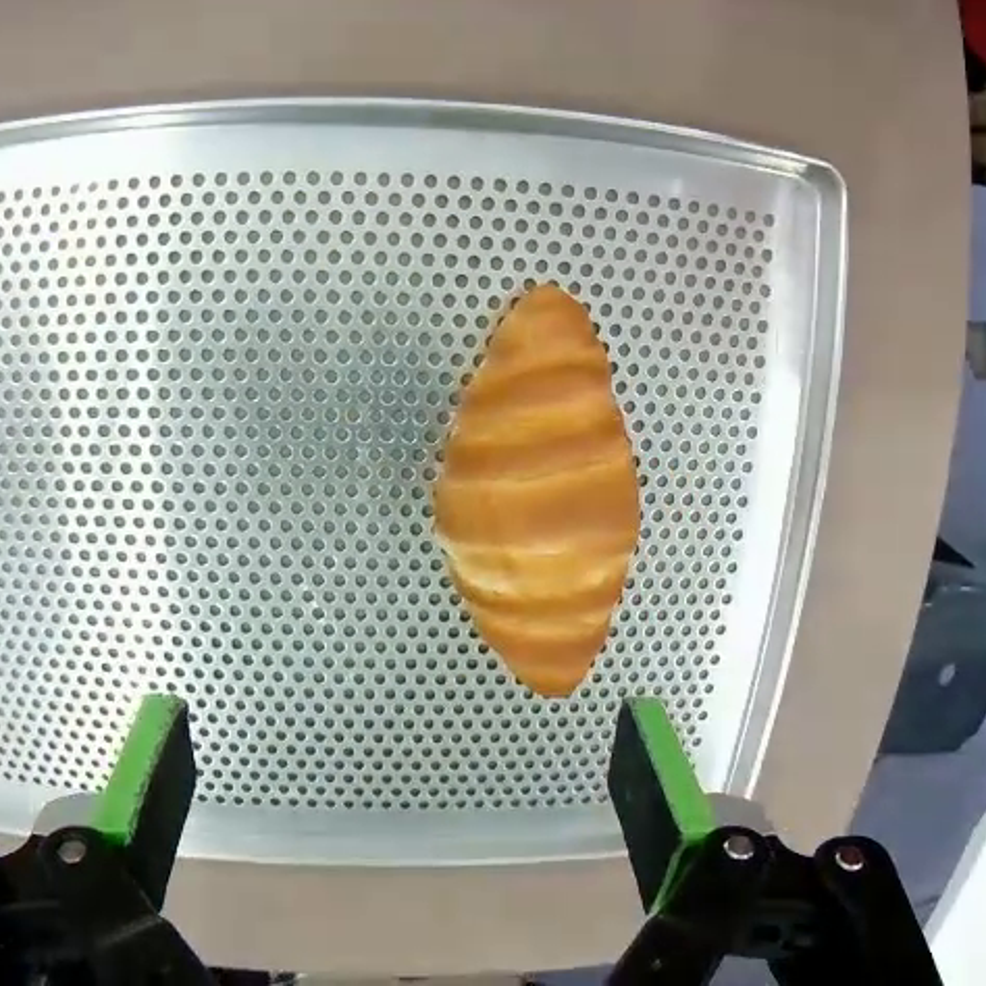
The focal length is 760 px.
Input: The croissant at [535, 502] and the perforated metal tray at [152, 350]: distance? No need to be exact. Answer in a sentence.
Output: The estimated distance from the perforated metal tray at [152, 350] to the croissant at [535, 502] is 0.15 meters.
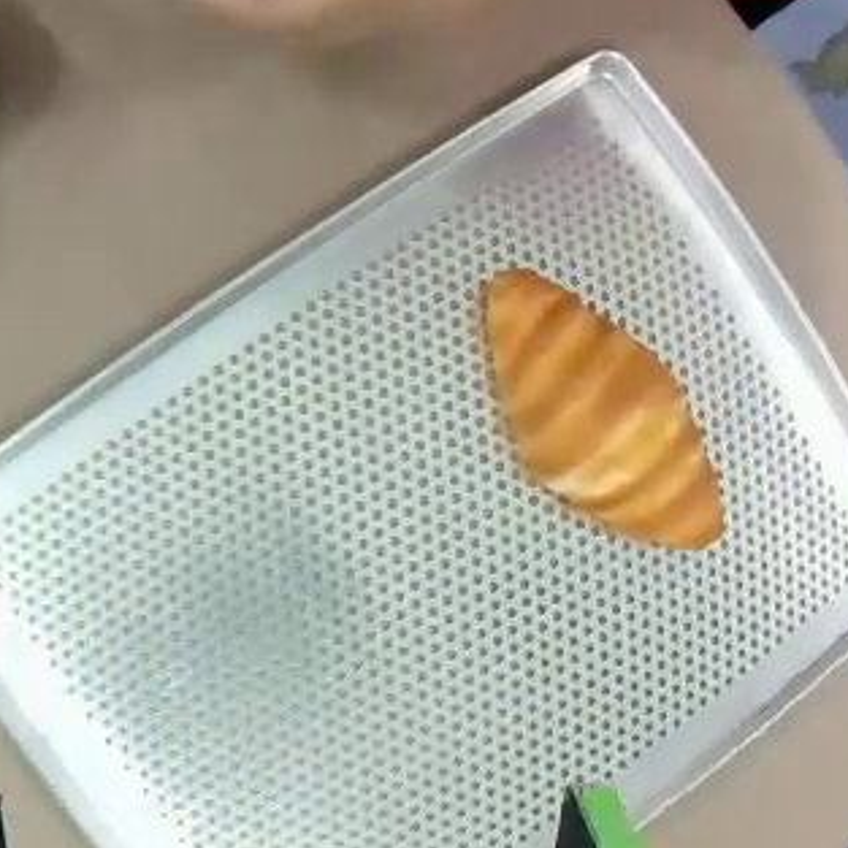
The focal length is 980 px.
Input: The bread at [600, 424] and the perforated metal tray at [264, 594]: distance? No need to be exact. Answer in a sentence.
Output: The estimated distance from the perforated metal tray at [264, 594] to the bread at [600, 424] is 0.16 meters.
